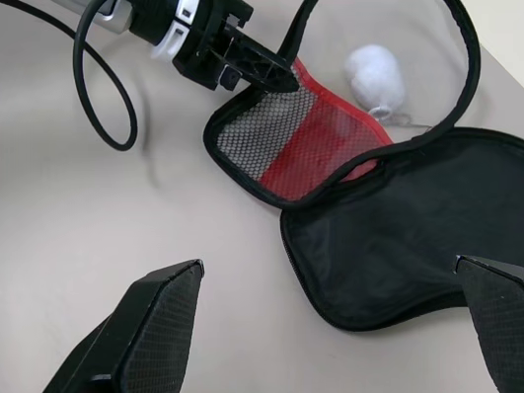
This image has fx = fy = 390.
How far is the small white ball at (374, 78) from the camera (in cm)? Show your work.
True size ~ 6.2 cm
Edges: (363, 47), (388, 113)
Apparent size = sqrt((388 - 363)**2 + (113 - 47)**2) = 71 px
Depth = focal length * true size / apparent size = 390 * 6.2 / 71 = 34.1 cm
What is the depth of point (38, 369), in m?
0.23
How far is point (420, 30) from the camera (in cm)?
43.2
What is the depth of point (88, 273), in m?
0.26
